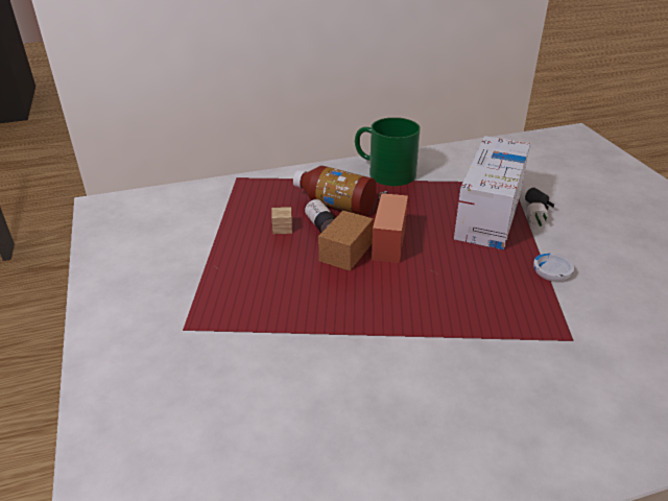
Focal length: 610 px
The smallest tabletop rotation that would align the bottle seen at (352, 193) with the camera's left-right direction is 29 deg.
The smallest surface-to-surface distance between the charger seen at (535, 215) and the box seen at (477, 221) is 18mm.
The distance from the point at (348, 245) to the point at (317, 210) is 125mm.
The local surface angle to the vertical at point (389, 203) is 90 deg.
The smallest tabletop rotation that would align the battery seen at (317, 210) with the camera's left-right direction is 65 deg.
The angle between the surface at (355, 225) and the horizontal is 0 deg.
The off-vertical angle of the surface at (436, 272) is 90 deg.
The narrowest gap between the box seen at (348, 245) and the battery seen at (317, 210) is 8mm.
